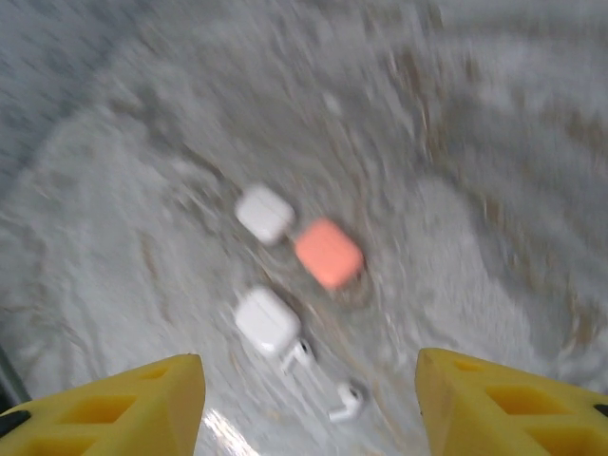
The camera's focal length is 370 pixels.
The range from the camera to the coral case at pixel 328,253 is 0.313m.
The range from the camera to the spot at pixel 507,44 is 0.343m.
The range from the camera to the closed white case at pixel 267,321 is 0.311m.
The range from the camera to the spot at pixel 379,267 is 0.313m.
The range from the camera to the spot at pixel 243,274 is 0.362m.
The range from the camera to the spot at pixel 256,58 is 0.470m.
